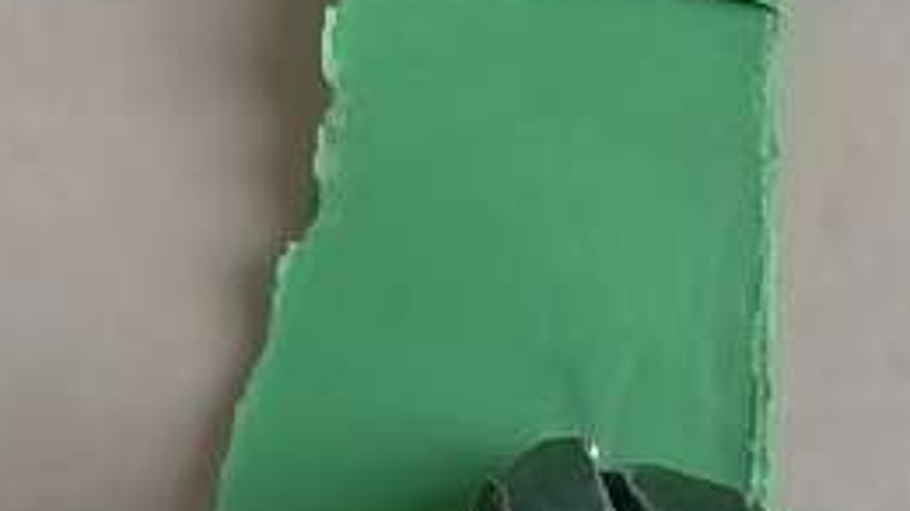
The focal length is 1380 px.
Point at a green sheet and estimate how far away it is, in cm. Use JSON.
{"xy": [533, 260], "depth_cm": 11.0}
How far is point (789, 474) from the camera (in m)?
0.11
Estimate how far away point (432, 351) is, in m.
0.11
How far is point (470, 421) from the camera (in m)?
0.11
